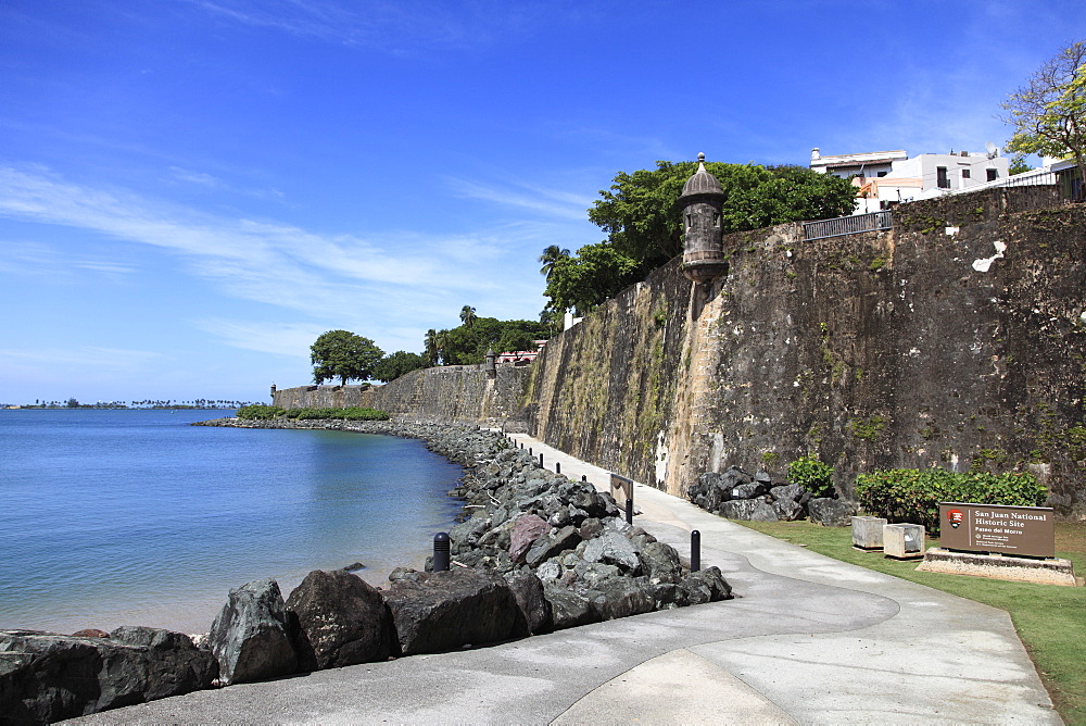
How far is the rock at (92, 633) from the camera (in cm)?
702.3
